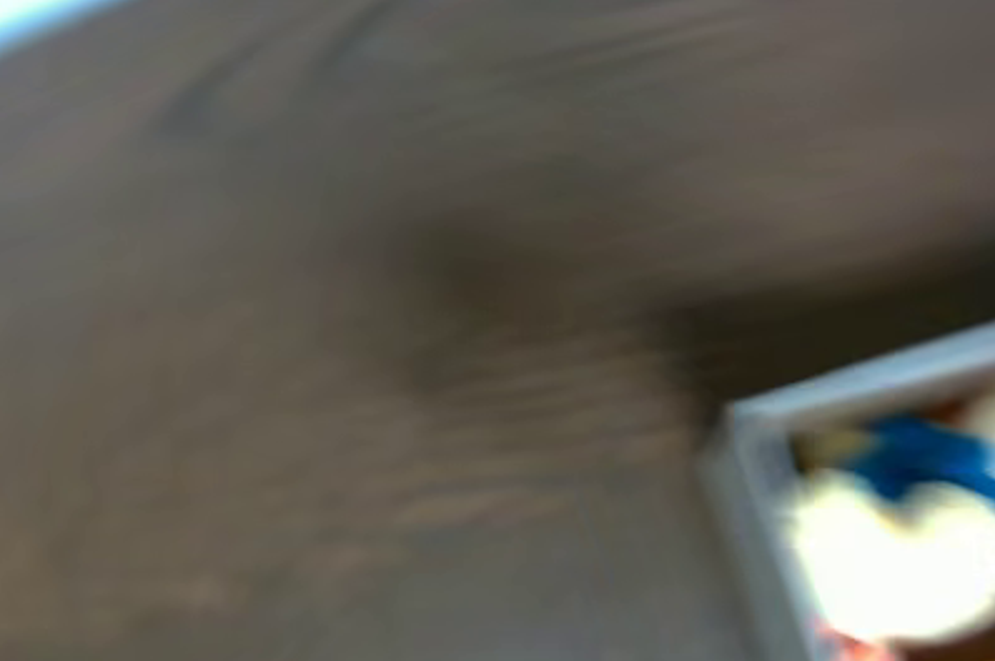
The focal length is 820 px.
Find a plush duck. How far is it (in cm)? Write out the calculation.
Pixel: (923, 554)
Edge pixels: (848, 461), (964, 634)
Apparent size = sqrt((964 - 848)^2 + (634 - 461)^2) = 208 px
Actual size ≈ 7.5 cm
Depth = focal length * actual size / apparent size = 820 * 7.5 / 208 = 29.6 cm
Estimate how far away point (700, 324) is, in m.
0.346
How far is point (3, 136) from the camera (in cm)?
44.7
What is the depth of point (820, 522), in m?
0.320
